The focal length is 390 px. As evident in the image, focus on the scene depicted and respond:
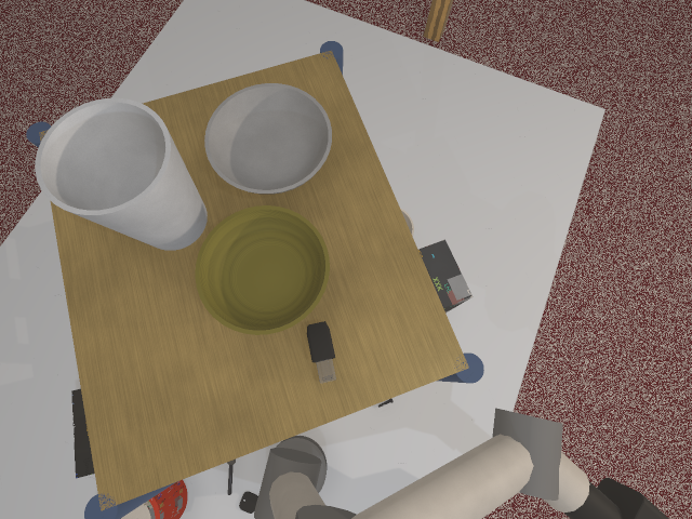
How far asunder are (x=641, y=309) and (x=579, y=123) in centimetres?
105.3

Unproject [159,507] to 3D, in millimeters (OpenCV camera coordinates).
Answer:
(-254, 337, 530)

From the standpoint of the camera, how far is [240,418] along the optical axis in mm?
275

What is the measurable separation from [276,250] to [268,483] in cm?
35.7

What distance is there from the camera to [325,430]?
0.65 meters

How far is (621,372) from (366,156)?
61.92 inches

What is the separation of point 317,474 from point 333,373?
0.32m

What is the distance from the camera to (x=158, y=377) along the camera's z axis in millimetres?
282

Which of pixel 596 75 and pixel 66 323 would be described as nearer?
pixel 66 323

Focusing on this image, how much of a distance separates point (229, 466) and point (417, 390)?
333mm

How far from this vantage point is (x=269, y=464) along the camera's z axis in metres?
0.51

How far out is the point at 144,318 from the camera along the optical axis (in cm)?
29.4

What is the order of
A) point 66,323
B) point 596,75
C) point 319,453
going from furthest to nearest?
point 596,75, point 66,323, point 319,453

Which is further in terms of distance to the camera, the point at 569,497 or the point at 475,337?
the point at 475,337

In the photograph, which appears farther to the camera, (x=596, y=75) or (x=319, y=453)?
(x=596, y=75)

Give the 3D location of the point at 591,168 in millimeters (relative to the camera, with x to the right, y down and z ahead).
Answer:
(1060, -394, 1679)

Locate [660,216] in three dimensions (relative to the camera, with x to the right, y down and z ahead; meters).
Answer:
(1.304, -0.177, 1.618)

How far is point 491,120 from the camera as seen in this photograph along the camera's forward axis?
2.725ft

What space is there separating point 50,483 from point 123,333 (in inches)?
21.69

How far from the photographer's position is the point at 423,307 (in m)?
0.30

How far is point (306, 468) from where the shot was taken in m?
0.50

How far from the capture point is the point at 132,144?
0.27m

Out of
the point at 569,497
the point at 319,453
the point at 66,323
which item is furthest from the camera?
the point at 66,323
